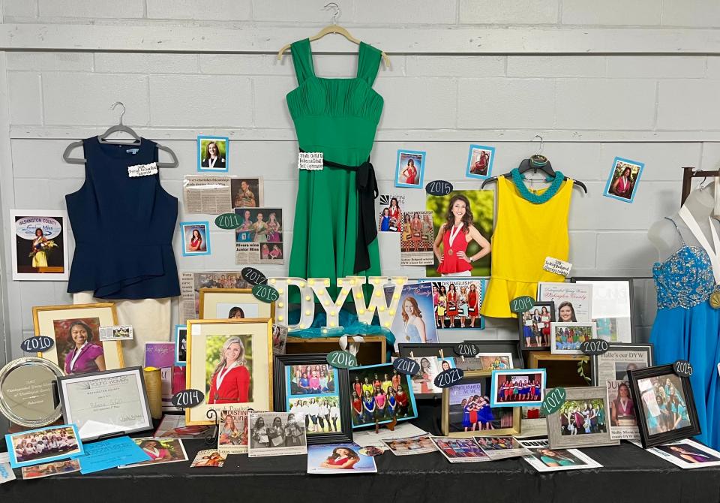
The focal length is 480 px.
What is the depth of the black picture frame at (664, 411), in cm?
160.9
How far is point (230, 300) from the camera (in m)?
1.877
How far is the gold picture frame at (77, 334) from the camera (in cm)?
178.4
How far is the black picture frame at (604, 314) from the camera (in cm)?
198.3
